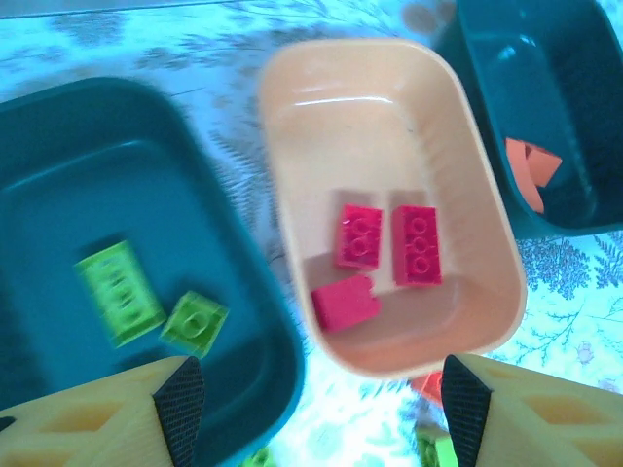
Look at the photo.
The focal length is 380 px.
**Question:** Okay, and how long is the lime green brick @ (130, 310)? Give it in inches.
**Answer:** Somewhere around 2.5 inches.

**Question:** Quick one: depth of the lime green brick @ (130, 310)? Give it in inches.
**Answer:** About 10.0 inches.

